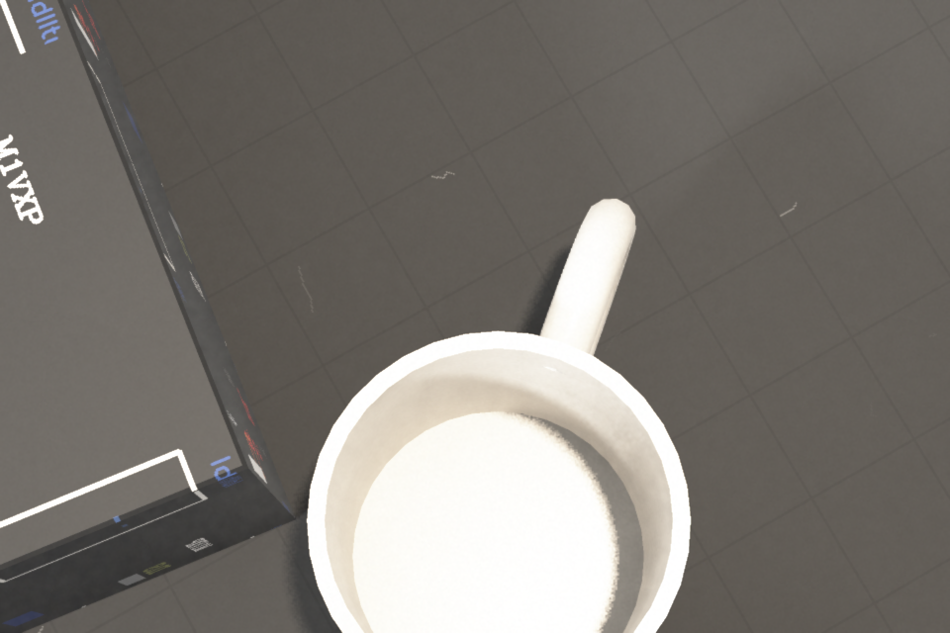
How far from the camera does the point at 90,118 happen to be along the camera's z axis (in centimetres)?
40.0

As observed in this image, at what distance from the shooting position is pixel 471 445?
0.481 metres

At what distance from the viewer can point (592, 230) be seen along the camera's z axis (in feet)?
1.383

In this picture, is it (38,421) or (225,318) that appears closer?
(38,421)

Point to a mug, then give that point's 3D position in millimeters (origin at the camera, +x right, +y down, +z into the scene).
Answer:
(506, 479), at (7, 35, 479)

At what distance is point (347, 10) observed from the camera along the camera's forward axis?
1.651ft

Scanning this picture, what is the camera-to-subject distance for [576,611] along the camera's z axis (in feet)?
1.555

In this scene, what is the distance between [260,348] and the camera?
19.26 inches

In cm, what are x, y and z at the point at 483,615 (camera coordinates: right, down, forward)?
(0.2, 6.3, 47.4)

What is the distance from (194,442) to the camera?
0.389 m

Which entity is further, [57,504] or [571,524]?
[571,524]

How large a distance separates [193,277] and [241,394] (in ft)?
0.087

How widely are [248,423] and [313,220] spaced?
0.207ft

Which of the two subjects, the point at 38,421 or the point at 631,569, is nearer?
the point at 38,421

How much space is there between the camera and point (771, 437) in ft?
1.590

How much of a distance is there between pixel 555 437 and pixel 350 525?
50mm

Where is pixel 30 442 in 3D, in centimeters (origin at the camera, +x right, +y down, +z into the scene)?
(-7.7, 2.2, 39.0)
